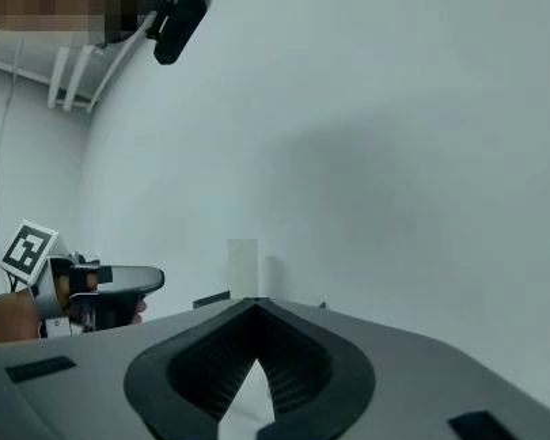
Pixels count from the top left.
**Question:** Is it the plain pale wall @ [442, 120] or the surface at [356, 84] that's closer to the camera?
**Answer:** plain pale wall @ [442, 120]

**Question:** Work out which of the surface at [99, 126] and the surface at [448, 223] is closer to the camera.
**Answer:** surface at [448, 223]

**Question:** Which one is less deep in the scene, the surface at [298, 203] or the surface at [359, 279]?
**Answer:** surface at [359, 279]

